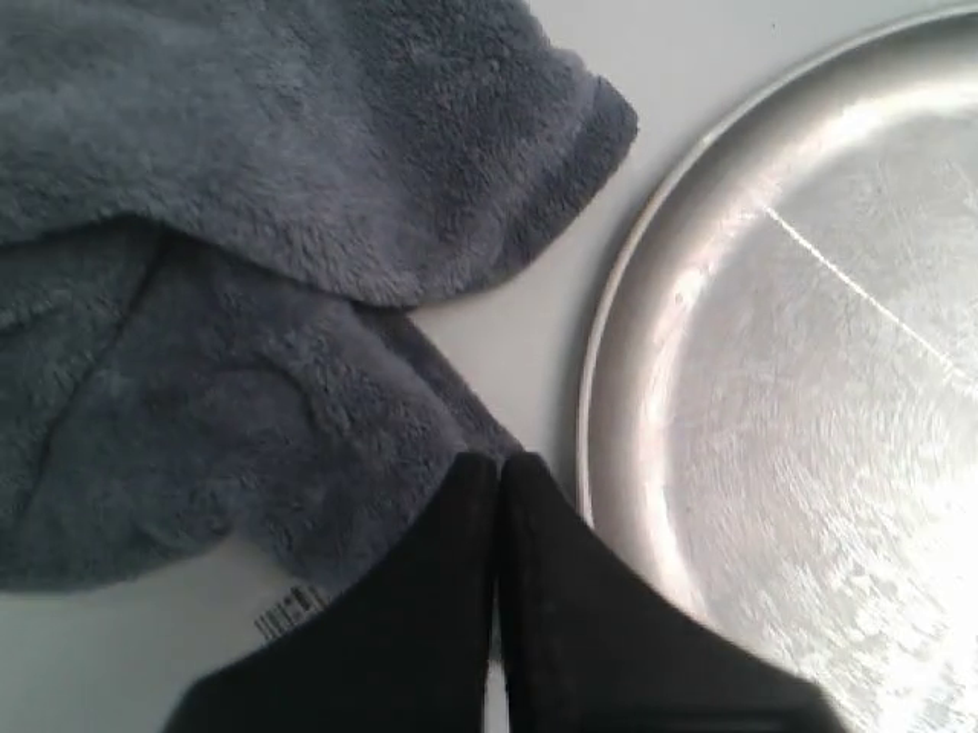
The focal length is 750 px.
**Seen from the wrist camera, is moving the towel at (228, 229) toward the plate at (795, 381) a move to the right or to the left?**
right

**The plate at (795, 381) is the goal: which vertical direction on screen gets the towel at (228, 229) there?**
down

